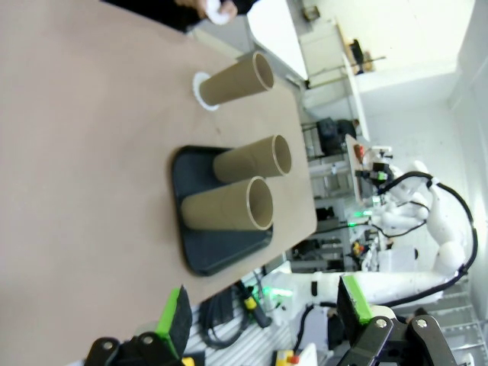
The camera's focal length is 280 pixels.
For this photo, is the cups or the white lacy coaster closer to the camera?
the cups
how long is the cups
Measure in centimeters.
17 centimetres
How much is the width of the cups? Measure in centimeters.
7 centimetres
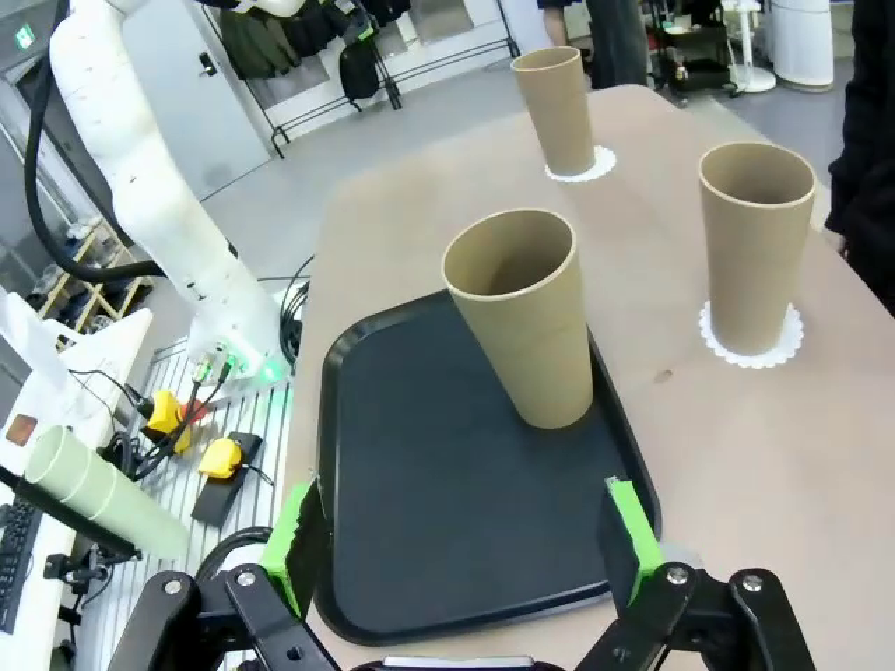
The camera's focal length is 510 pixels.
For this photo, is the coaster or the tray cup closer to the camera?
the tray cup
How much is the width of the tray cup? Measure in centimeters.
7 centimetres
